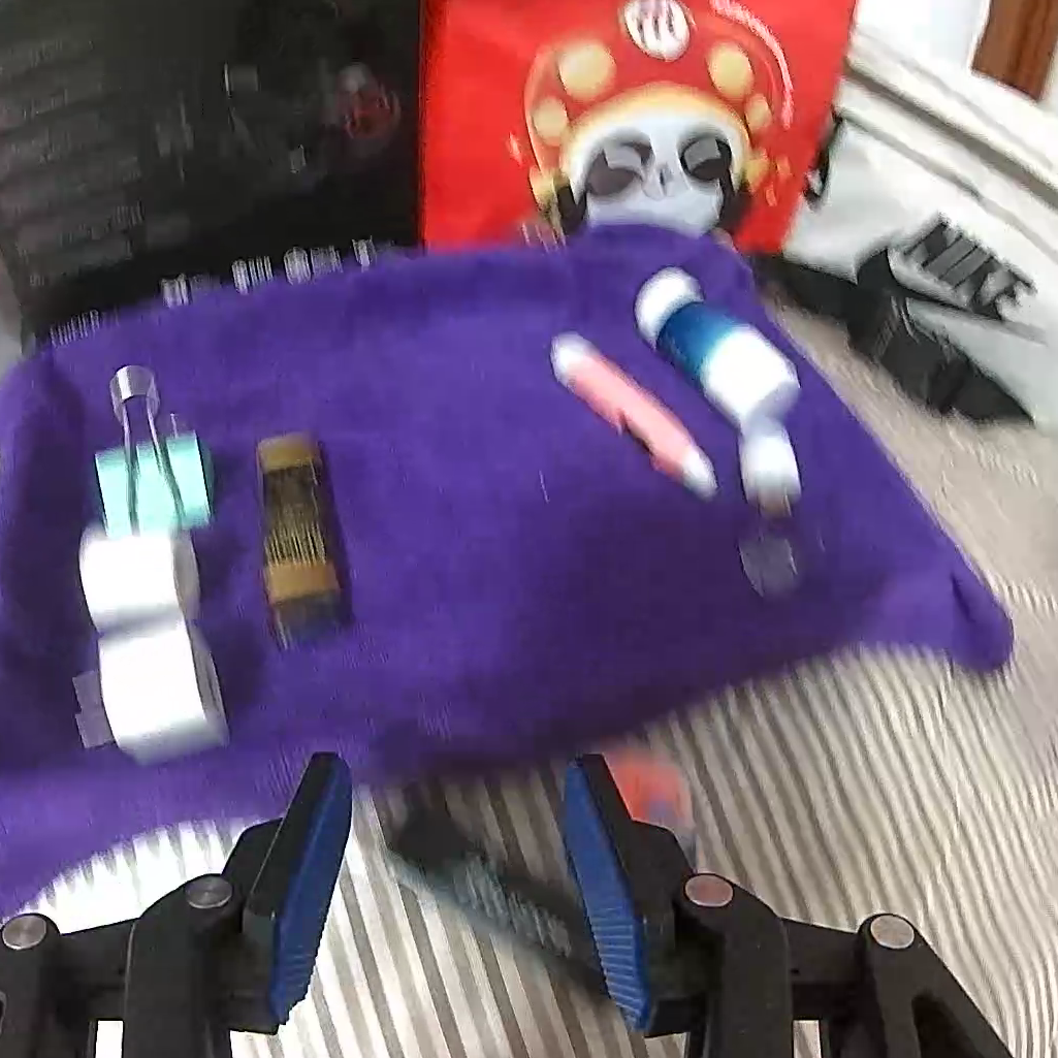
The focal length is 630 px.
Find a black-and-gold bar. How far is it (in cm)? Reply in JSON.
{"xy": [300, 539], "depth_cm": 19.8}
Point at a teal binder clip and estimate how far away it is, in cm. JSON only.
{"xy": [154, 482], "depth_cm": 20.3}
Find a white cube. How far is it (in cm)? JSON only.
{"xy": [159, 699], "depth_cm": 15.3}
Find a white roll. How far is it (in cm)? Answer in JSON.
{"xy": [138, 575], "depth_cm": 17.2}
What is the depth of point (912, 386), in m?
0.280
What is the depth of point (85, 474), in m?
0.218
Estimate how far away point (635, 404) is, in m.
0.235
